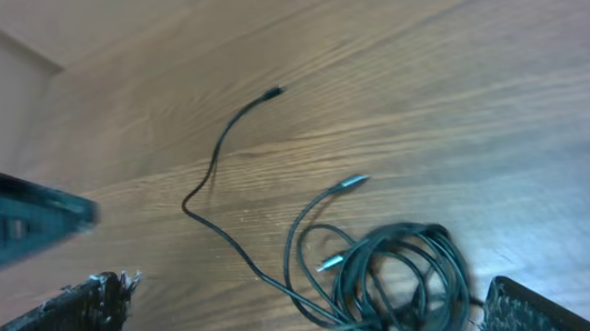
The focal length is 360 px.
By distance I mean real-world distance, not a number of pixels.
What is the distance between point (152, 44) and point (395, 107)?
555 mm

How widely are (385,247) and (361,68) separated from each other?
0.210 metres

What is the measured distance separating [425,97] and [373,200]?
0.385 feet

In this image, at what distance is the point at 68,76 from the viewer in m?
0.912

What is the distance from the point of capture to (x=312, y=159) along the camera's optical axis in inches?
15.92

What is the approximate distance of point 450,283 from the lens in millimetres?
281

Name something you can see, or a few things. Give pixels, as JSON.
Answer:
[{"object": "loose strand", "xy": [217, 151]}]

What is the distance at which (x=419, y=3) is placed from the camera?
0.406 meters

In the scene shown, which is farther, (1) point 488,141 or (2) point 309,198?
(2) point 309,198

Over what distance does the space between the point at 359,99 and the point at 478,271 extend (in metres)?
0.213

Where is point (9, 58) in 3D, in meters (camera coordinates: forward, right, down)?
(0.884, -0.683, -0.257)

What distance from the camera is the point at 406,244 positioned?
1.025 ft

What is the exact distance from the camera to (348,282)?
322mm

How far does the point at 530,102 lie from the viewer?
0.300m

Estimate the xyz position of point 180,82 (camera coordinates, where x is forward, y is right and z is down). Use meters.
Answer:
(0.616, -0.193, -0.140)

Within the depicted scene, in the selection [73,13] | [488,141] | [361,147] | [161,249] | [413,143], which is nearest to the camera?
[488,141]

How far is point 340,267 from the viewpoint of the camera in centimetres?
32.9

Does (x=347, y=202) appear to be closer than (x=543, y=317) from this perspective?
No
